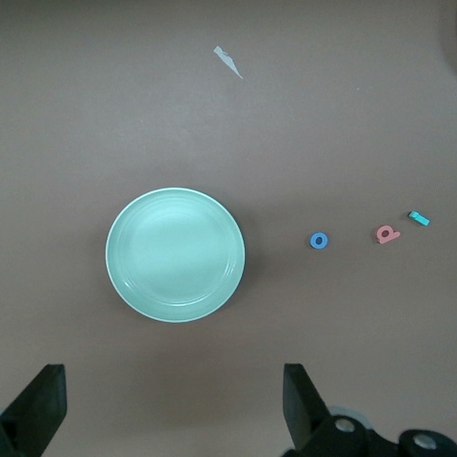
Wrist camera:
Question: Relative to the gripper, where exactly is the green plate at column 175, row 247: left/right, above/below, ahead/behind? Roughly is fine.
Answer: 25 mm to the left, 8 mm up and 381 mm forward

